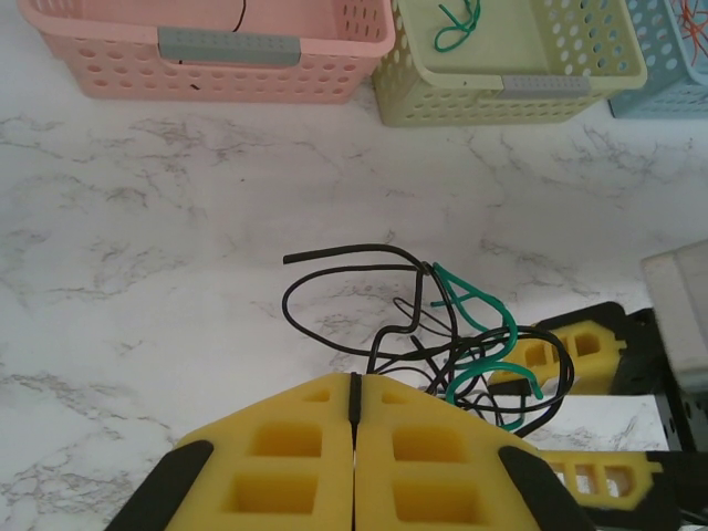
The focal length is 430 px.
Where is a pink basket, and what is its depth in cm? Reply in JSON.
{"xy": [104, 39], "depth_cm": 22.9}
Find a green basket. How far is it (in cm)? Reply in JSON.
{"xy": [539, 60], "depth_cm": 42.0}
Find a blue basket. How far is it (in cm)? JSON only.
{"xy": [675, 93], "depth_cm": 38.7}
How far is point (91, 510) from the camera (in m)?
0.249
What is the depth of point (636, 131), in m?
0.444
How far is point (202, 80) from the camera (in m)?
0.287
